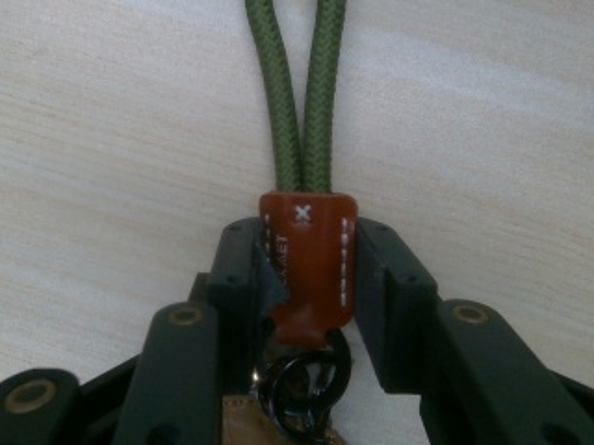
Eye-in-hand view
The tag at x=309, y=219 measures 0.7 in across.
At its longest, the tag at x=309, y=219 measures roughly 1.3 in.
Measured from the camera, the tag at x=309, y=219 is 3.4 in away.
